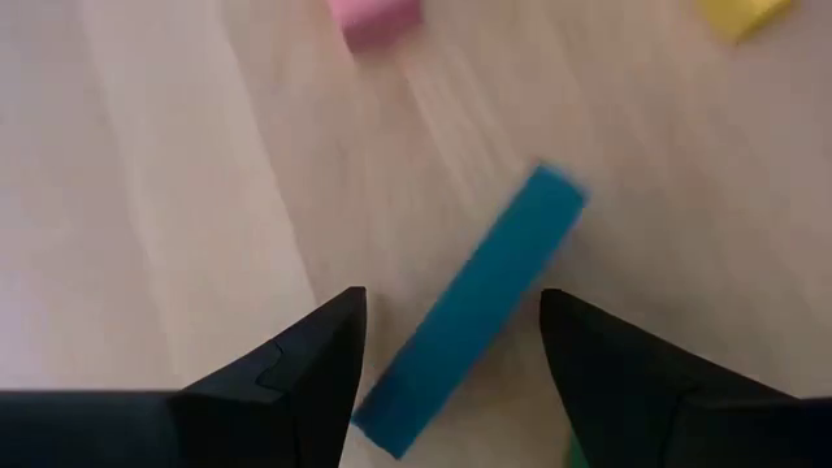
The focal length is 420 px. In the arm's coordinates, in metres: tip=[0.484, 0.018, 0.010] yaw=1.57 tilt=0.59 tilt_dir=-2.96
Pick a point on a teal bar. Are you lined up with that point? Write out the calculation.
Teal bar: at (475, 306)
Spot straight below the gripper: (458, 311)
Gap right in the picture ≈ 0.004 m
Gap up in the picture ≈ 0.000 m
Picture right, in the arm's axes = (cos(yaw), sin(yaw)) = (cos(1.57), sin(1.57)) = (0.001, 1.000)
Picture up, in the arm's axes = (-sin(yaw), cos(yaw)) = (-1.000, 0.001)
Move = gap right × picture right + gap up × picture up = 0.004 × (0.001, 1.000) + 0.000 × (-1.000, 0.001) = (0.000, 0.004) m
New position = tip + move = (0.484, 0.018) + (0.000, 0.004) = (0.484, 0.022) m
Length of the move = √(0.000² + 0.004²) = 0.004 m
Lined up (within 0.02 m)? 0.004 < 0.02, so yes
